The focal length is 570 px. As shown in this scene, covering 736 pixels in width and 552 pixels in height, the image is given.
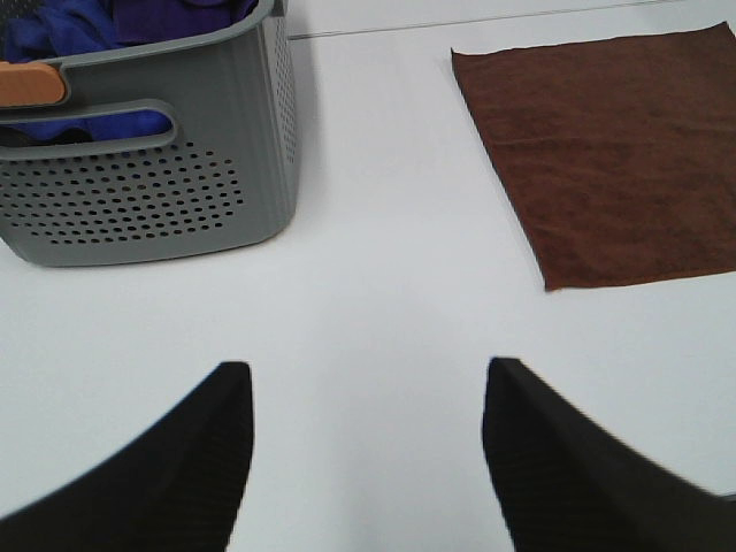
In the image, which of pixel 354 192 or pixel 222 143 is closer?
pixel 222 143

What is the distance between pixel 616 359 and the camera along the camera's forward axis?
0.40 m

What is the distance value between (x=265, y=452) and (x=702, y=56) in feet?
2.01

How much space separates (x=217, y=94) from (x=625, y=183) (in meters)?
0.36

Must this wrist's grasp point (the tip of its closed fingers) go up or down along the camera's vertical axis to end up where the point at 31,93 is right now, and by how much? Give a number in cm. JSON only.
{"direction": "up", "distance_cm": 11.9}

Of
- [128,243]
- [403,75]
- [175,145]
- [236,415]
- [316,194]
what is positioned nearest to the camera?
[236,415]

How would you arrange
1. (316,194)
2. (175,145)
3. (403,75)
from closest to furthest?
(175,145), (316,194), (403,75)

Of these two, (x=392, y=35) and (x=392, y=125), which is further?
(x=392, y=35)

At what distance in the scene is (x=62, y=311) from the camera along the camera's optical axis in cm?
43.7

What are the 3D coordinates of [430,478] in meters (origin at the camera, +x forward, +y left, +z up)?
(0.348, -0.039, -0.139)

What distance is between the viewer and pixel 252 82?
35.8 centimetres

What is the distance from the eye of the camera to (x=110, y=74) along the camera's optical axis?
0.33 metres

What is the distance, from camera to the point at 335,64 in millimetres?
647

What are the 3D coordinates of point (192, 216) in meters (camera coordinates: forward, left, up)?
(0.428, 0.130, 0.026)

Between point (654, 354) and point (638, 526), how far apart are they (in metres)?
0.38

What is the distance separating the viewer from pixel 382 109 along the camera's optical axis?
0.59 metres

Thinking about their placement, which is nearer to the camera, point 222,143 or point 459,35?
point 222,143

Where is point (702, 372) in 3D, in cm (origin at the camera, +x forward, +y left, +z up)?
(38.9, -22.8, -8.2)

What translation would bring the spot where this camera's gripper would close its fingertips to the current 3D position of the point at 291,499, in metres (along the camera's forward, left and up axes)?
(0.222, 0.045, -0.117)

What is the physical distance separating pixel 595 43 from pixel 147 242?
53.3 cm

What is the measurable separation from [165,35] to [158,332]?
0.26 meters

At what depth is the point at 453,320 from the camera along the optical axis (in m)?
0.42

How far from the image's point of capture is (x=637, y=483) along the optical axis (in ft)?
0.24

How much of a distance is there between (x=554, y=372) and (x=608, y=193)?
191 mm

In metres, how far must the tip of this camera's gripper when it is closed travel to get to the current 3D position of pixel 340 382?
0.28

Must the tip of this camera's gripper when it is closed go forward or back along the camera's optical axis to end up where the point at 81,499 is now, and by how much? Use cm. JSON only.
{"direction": "back", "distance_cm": 5.1}

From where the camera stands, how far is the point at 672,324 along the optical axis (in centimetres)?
41.4
